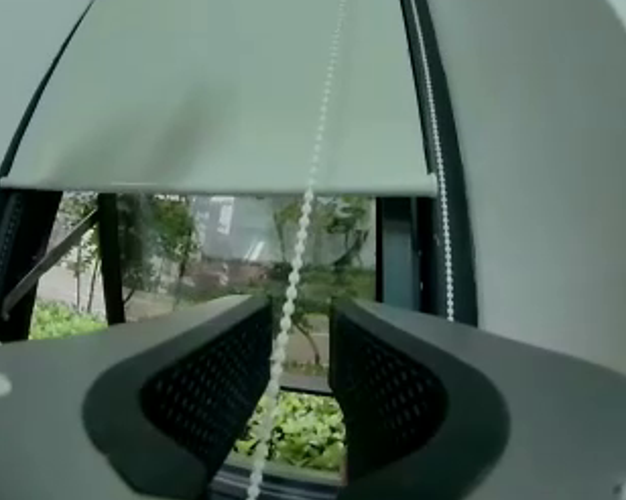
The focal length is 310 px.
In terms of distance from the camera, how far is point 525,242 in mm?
171

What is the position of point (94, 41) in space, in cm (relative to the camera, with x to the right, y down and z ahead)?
(-42.6, -36.6, 41.3)

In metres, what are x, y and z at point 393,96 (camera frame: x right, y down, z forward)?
(0.092, -0.166, 0.304)

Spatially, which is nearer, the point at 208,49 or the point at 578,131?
the point at 578,131

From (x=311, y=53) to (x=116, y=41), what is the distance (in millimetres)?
377

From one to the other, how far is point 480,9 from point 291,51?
24.0cm

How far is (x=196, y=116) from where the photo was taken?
338 mm

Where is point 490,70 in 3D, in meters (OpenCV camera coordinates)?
(0.136, -0.125, 0.182)

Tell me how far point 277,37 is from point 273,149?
17.3 centimetres

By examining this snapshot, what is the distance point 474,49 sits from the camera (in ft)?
0.665

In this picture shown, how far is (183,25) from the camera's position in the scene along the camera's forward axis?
37.2 centimetres

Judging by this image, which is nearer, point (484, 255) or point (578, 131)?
point (578, 131)

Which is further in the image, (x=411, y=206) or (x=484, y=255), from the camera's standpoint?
(x=411, y=206)

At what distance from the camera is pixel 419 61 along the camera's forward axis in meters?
0.306

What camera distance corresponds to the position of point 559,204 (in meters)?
0.128

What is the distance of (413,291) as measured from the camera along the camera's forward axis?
0.312 metres

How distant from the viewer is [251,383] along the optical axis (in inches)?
4.32

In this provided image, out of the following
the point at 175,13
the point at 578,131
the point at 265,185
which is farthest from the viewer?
the point at 175,13

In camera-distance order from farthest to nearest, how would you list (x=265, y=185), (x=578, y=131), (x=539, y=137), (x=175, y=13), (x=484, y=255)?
(x=175, y=13) > (x=265, y=185) > (x=484, y=255) > (x=539, y=137) > (x=578, y=131)

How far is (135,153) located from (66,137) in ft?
0.558

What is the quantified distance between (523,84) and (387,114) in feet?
0.578

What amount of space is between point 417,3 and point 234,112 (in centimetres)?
29.7

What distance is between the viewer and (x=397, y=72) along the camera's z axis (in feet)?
1.005
